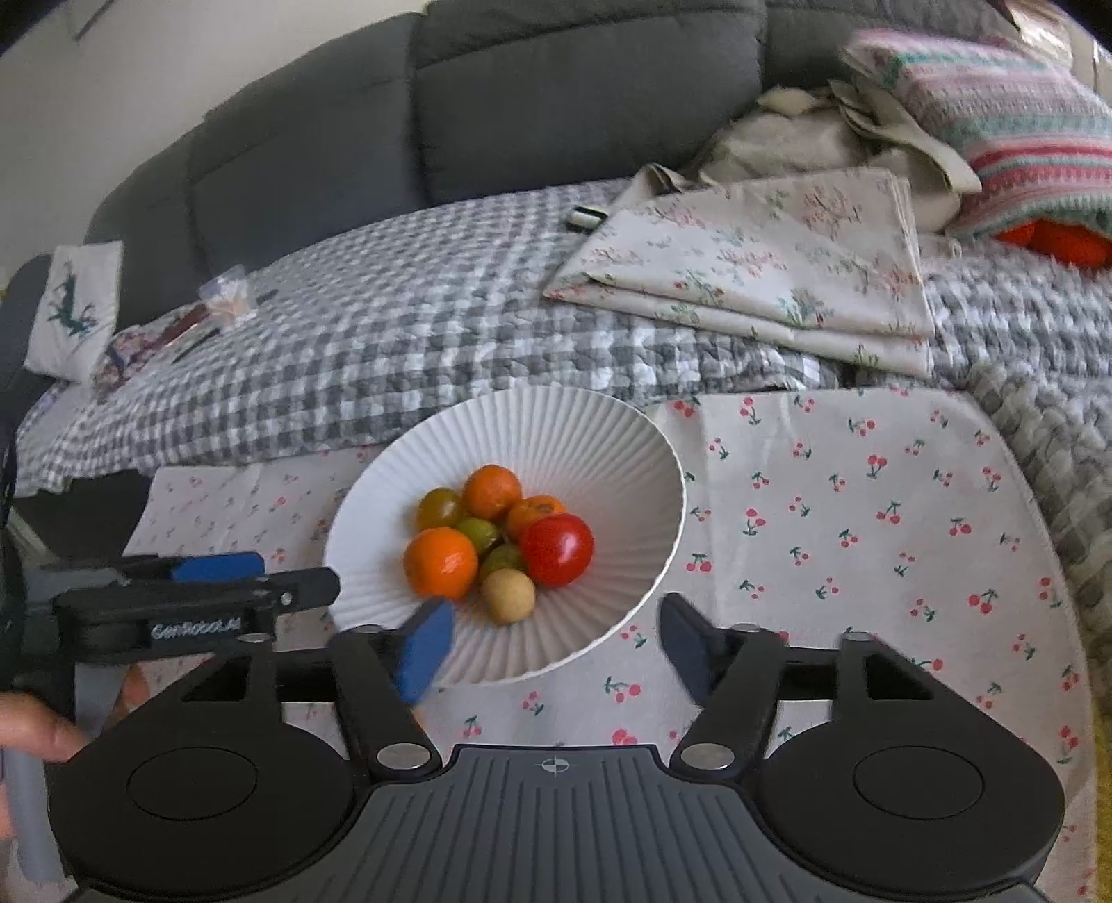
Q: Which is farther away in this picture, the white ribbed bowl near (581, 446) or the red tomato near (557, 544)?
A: The white ribbed bowl.
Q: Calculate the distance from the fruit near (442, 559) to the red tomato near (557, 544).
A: 60 millimeters.
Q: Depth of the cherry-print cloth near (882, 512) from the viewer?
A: 253 millimeters.
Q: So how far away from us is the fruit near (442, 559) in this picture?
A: 261 millimeters.
